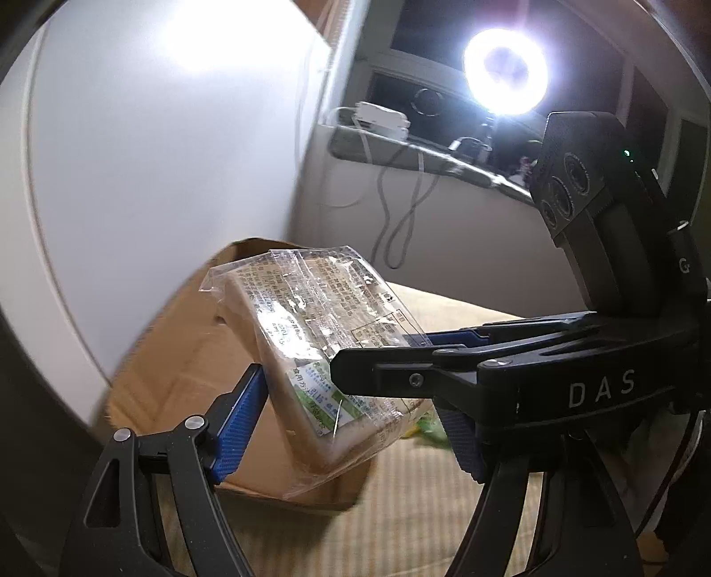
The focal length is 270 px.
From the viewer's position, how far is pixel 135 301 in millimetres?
162

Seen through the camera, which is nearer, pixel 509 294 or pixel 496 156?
pixel 509 294

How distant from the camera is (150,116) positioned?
11.4 centimetres

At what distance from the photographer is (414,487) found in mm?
178

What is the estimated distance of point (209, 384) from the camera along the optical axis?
20.9 centimetres

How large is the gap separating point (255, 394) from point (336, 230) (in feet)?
2.099

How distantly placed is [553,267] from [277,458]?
0.882 m

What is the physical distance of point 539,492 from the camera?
0.562 ft

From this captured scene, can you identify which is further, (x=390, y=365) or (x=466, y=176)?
(x=466, y=176)

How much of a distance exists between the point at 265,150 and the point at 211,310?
0.820ft

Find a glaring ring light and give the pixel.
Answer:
(507, 71)

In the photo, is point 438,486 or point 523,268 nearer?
point 438,486

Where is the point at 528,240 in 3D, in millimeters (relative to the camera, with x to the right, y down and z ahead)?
(507, -154, 644)

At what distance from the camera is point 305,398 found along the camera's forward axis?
0.103 metres

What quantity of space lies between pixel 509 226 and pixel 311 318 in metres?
0.705

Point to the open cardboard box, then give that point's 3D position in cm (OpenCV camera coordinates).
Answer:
(178, 355), at (-14.9, 5.3, 19.9)

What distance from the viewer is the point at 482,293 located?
757 mm

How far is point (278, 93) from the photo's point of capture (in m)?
0.304

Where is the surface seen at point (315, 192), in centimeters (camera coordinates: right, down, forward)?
(-8.6, -25.5, 64.8)
